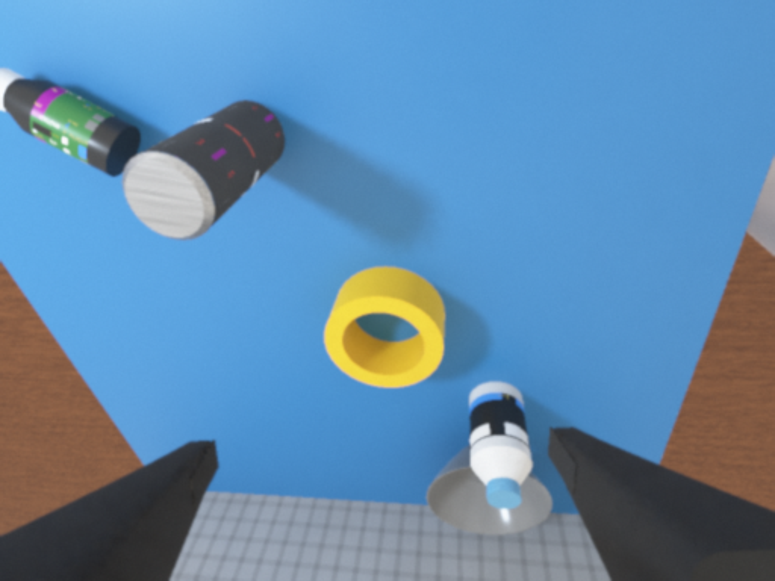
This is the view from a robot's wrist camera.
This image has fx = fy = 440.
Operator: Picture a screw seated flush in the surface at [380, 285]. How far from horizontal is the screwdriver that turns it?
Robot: 0°
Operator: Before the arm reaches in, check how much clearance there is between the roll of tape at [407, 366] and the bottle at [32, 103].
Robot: 8.2 in
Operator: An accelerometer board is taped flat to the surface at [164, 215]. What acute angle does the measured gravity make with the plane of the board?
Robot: 90°
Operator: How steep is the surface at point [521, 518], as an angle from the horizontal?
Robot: 61°
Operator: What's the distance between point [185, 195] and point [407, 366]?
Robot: 10.0 in
